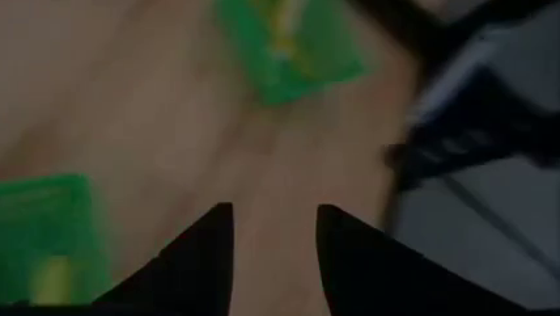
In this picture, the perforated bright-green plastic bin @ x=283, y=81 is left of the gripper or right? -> right
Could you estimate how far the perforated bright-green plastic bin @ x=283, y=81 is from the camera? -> 0.410 m
